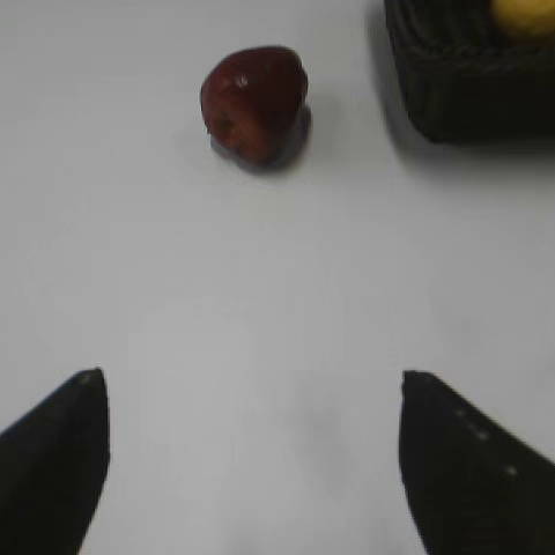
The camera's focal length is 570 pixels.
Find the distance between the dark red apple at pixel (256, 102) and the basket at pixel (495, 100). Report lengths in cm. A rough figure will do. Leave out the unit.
15
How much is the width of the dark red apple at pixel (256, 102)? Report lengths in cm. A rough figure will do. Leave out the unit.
7
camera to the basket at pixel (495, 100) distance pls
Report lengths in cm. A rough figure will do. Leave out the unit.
37
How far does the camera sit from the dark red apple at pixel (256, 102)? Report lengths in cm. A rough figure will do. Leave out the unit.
37
